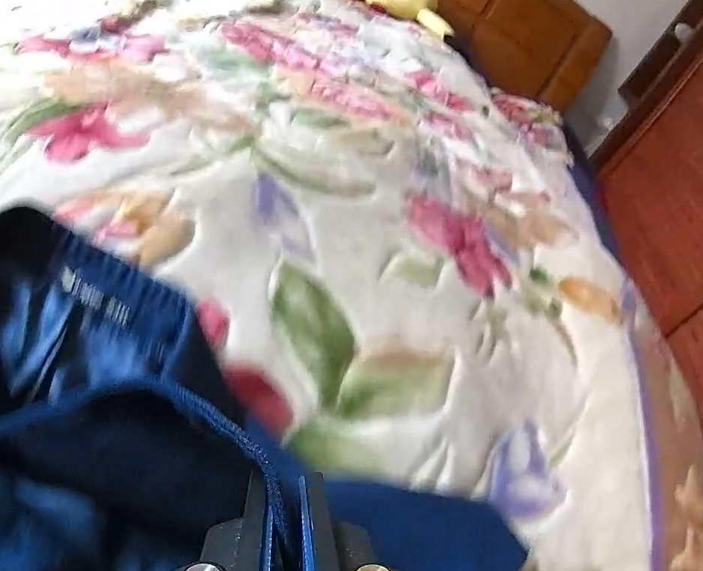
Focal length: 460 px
Looking at the surface at column 523, row 64 and the surface at column 414, row 315, the one further back is the surface at column 523, row 64.
For the surface at column 120, row 99 versus the surface at column 285, row 405, the deeper object is the surface at column 120, row 99.
The distance between the lens and the surface at column 467, row 207 is 43 cm.
The z-distance from the camera to the surface at column 387, row 33 is 92 cm.
As the crow flies, the surface at column 523, row 64 to the surface at column 414, row 315 is 133 cm.
From the lens, the surface at column 78, row 96 is about 29 cm away.
